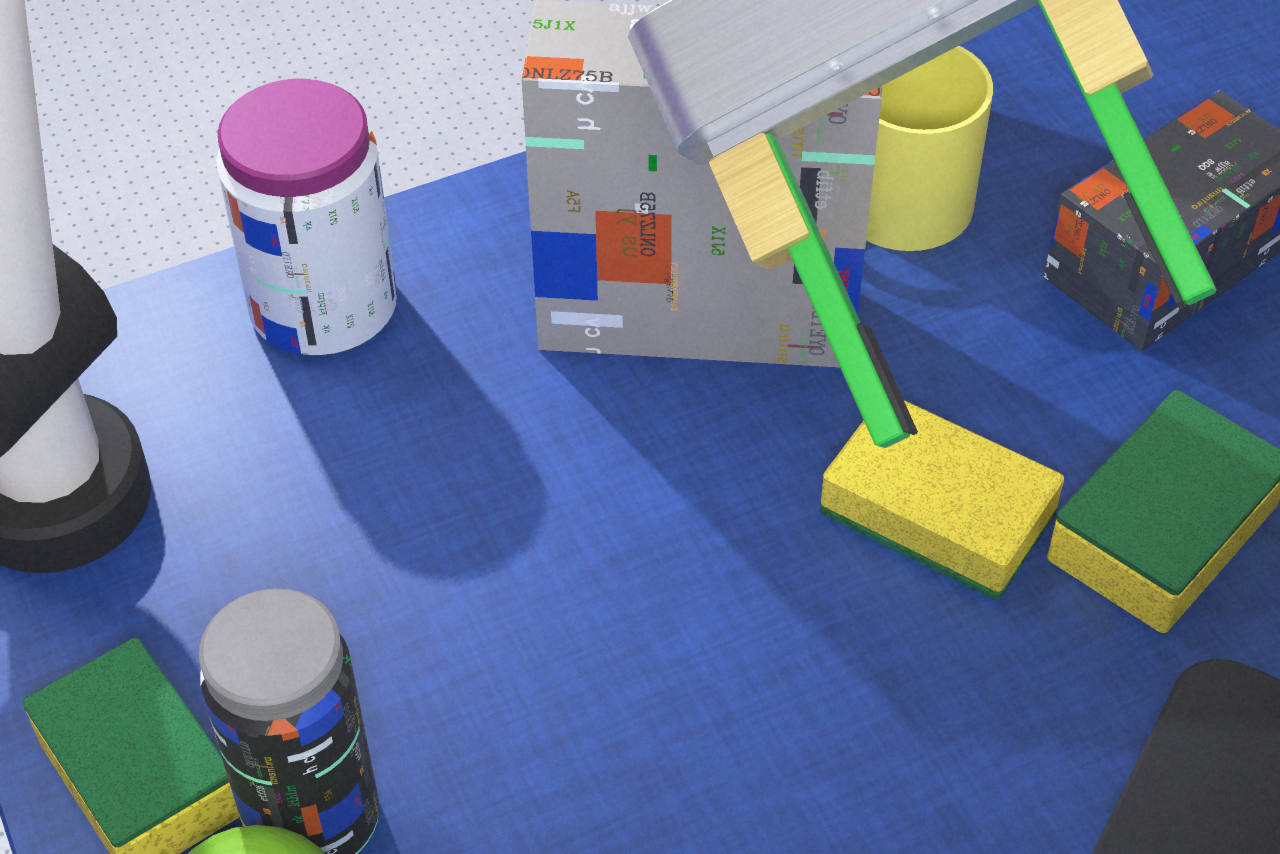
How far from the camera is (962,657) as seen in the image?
3.306ft

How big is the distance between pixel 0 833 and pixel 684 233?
0.958 m

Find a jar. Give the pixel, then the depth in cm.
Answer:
[307,215], 104.5 cm

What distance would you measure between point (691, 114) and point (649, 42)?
0.028 metres

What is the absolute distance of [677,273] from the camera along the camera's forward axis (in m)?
1.078

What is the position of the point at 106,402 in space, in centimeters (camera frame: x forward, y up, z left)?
(106.9, 1.2, 26.9)

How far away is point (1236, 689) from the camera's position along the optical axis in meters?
0.984

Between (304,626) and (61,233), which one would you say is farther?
(61,233)

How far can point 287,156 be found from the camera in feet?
3.405

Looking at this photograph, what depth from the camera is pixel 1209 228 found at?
1.097 meters

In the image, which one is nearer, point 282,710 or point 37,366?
point 282,710

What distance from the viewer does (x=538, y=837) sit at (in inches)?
37.32

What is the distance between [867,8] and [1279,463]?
48.2 centimetres

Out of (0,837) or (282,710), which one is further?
(0,837)

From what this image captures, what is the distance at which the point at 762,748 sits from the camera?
3.204ft

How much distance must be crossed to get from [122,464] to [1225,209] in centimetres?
57.9

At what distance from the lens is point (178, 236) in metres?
2.152

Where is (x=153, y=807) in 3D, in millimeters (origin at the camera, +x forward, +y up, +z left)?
(916, -164, 210)
